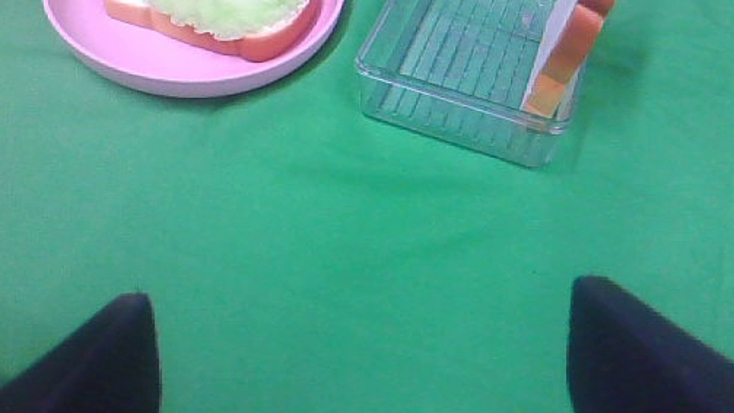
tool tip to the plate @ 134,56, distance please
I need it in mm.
408

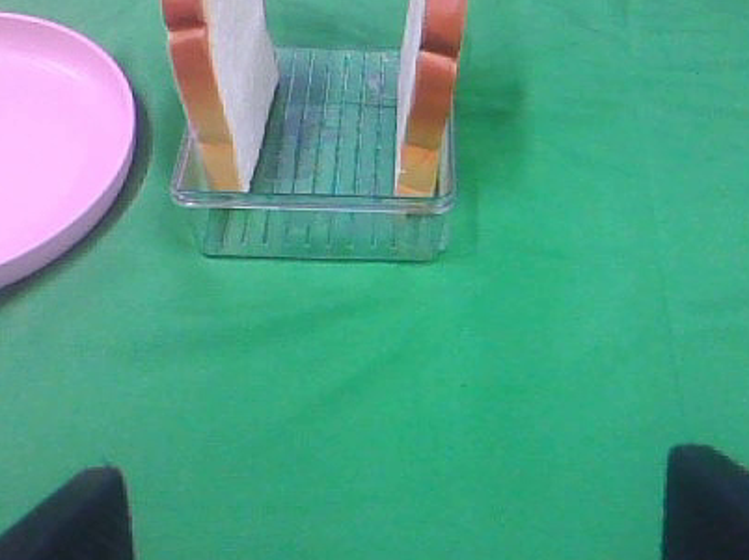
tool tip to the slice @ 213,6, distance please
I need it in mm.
338

